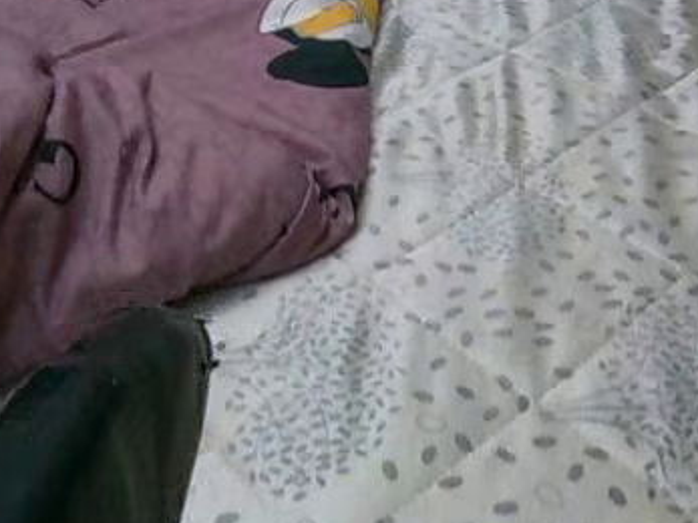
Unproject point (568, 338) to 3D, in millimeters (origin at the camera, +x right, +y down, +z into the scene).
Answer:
(91, 32, 334)

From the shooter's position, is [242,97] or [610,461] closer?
[610,461]

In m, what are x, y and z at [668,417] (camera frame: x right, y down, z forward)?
(0.121, 0.059, 0.301)

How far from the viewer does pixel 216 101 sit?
43.3 centimetres

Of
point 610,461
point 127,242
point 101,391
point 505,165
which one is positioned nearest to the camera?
point 101,391

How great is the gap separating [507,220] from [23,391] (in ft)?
1.096

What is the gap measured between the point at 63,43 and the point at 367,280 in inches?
9.89

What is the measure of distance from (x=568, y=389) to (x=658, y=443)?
4.0 cm

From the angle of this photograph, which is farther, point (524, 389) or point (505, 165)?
point (505, 165)

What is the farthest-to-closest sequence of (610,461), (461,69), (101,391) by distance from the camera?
(461,69), (610,461), (101,391)

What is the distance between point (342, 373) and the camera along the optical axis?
329mm

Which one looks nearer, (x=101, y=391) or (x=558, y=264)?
(x=101, y=391)

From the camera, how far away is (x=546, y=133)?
17.31 inches

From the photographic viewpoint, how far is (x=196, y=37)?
19.57 inches

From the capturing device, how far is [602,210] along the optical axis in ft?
1.279

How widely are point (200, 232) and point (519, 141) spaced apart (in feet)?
0.609

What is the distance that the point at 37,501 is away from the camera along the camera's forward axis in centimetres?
6.3

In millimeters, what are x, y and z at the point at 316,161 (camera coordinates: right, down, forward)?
(-14, -47, 396)

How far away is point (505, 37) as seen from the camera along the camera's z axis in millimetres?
519

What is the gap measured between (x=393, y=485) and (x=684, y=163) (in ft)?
0.777

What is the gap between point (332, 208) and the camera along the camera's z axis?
383 mm

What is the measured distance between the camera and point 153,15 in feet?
1.714

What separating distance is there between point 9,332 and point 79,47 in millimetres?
229
